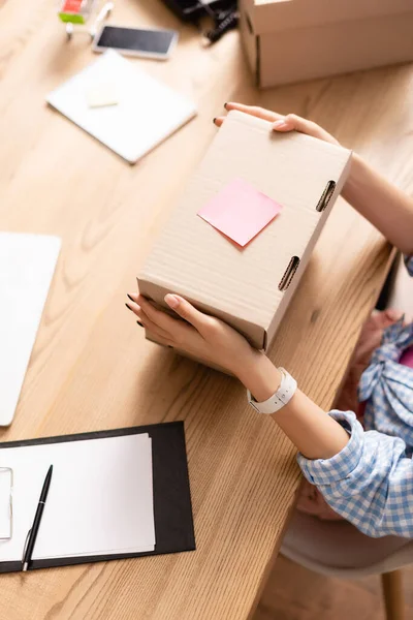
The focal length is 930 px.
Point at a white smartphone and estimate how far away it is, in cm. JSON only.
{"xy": [136, 41], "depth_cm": 150.9}
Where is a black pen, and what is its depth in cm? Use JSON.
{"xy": [36, 522], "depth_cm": 109.4}
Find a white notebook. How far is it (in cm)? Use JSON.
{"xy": [125, 107], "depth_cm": 142.7}
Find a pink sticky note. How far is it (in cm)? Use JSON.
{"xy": [240, 211], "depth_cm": 109.1}
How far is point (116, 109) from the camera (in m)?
1.428
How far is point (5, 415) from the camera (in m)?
1.163
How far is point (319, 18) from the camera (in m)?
1.356
